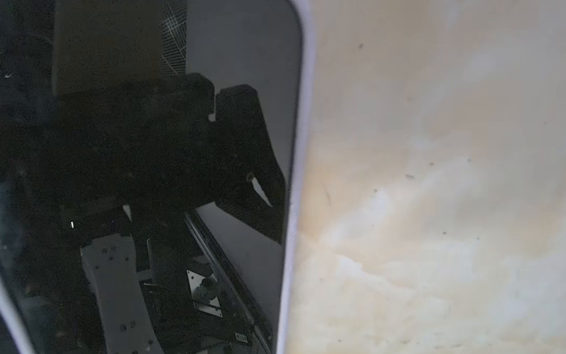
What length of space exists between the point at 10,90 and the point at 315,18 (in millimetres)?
69

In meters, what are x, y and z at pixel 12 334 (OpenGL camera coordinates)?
(-0.081, -0.044, -0.099)

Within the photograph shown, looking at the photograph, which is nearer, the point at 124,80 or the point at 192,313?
the point at 124,80

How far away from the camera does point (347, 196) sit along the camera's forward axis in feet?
0.365

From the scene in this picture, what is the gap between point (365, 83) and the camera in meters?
0.095

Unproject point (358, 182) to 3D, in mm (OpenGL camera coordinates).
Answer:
(22, -2, -110)

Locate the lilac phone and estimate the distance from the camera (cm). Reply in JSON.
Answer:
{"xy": [107, 171], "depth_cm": 8.5}

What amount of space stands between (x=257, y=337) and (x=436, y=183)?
0.249 feet

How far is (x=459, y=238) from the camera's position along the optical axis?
129mm

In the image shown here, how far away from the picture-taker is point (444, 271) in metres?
0.135

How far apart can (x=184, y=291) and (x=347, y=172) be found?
0.060 metres

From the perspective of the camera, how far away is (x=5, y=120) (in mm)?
72

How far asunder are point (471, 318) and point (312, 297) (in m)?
0.069

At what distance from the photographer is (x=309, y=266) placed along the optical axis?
12.2 centimetres

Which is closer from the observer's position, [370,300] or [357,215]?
[357,215]

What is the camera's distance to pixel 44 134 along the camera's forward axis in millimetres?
76

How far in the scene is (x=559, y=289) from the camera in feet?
0.500

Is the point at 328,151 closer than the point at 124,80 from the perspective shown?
No
